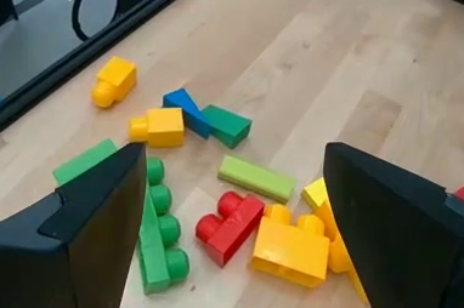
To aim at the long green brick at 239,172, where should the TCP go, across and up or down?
right 3.1 centimeters; down 15.4 centimeters
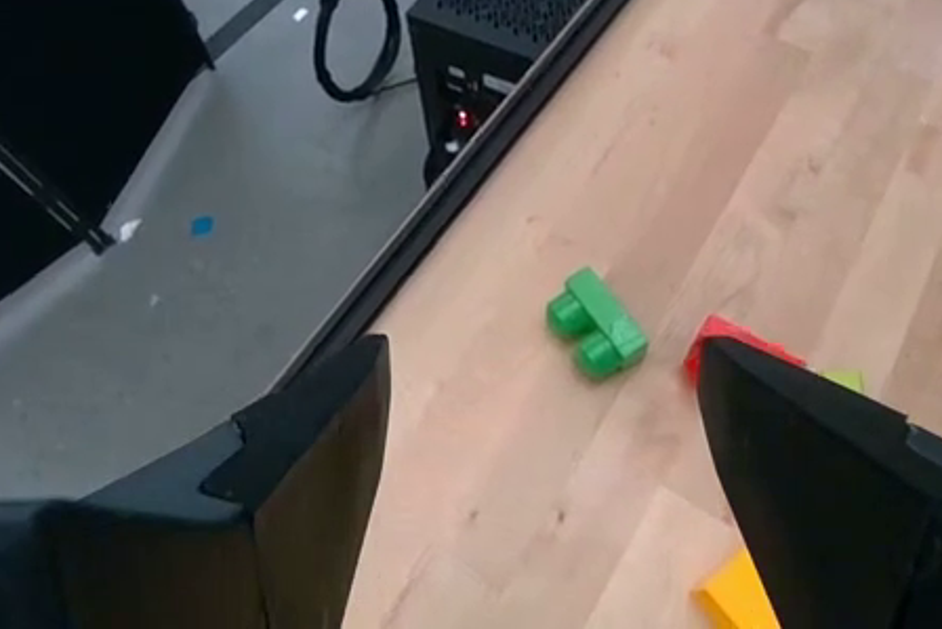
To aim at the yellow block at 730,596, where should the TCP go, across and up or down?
right 11.7 centimeters; down 23.2 centimeters
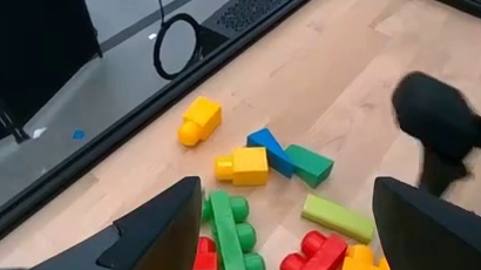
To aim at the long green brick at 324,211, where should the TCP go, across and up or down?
right 6.4 centimeters; down 15.7 centimeters
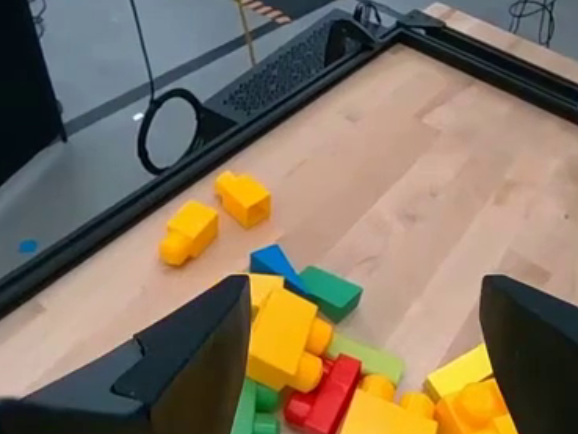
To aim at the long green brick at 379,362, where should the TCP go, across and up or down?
right 3.8 centimeters; down 19.3 centimeters
